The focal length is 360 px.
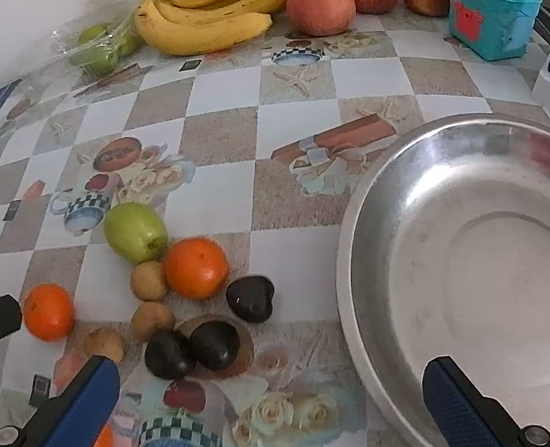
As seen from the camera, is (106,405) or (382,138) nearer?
(106,405)

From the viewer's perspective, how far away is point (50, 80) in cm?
43.9

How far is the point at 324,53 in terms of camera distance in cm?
32.5

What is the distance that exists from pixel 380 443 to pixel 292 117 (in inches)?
9.36

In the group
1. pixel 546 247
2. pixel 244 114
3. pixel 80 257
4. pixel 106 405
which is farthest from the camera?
pixel 244 114

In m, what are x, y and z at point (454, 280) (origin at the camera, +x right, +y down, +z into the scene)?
(0.105, 0.032, 0.190)

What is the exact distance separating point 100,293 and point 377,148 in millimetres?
222

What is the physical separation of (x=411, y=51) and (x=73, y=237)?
35.2 cm

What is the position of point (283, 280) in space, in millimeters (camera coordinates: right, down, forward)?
(5, 33, 210)

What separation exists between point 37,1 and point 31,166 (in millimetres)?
324

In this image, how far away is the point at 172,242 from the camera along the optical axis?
0.239 meters

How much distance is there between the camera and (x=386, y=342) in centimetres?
17.0

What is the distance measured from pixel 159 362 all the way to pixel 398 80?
11.24 inches

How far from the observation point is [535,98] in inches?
10.21

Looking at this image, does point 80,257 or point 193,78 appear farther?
point 193,78

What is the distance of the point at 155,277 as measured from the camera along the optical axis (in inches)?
8.03

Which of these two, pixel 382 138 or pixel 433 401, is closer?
pixel 433 401

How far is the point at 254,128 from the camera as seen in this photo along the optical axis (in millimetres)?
282

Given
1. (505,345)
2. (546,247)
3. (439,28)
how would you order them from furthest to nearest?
(439,28)
(546,247)
(505,345)

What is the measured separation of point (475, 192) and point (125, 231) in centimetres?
22.9

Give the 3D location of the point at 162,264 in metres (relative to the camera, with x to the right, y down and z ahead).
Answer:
(-0.069, 0.024, 0.213)

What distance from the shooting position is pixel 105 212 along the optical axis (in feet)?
0.878

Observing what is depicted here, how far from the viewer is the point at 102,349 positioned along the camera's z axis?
18.3cm
